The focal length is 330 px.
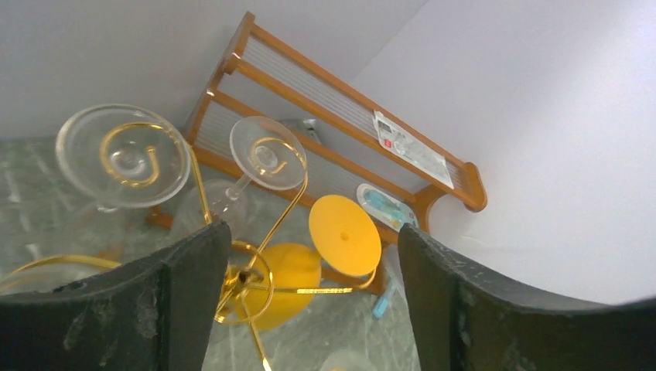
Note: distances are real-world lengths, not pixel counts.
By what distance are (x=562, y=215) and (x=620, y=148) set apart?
0.452 feet

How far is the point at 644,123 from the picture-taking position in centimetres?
49.8

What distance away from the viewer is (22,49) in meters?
0.377

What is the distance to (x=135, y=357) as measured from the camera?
75 mm

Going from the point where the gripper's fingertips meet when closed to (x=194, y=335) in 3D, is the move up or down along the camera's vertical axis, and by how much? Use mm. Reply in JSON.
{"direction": "down", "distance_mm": 31}

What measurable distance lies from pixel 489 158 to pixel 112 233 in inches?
26.22

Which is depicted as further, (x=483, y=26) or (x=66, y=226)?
(x=483, y=26)

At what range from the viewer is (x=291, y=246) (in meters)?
0.330

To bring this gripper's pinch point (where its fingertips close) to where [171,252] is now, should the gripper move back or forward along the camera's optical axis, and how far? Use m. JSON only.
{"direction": "back", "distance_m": 0.046}

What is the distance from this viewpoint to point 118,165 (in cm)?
19.5

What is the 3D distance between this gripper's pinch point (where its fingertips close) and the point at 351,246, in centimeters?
13.4

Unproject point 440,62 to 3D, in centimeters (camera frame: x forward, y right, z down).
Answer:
(67.8, 23.1, -25.4)

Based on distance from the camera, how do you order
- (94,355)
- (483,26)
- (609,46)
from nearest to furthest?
(94,355) < (609,46) < (483,26)

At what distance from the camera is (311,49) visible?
63.9cm

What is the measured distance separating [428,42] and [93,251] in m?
0.698

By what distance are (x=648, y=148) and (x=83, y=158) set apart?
0.700 meters

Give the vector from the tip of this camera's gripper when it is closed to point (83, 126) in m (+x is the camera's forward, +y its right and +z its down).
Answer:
(0.040, -0.134, -0.053)

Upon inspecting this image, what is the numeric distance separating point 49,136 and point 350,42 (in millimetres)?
545

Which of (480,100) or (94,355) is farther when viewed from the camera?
(480,100)

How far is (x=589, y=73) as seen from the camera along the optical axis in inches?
20.75

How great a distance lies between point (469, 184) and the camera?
613 millimetres

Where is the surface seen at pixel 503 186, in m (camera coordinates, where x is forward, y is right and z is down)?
(0.646, 0.344, -0.002)

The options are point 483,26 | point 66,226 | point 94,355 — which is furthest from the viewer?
point 483,26

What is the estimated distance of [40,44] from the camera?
38.1 centimetres

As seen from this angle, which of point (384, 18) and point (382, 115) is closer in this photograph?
point (382, 115)

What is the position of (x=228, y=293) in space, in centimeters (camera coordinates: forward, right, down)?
(22.3, -6.6, 7.1)

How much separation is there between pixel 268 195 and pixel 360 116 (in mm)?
283
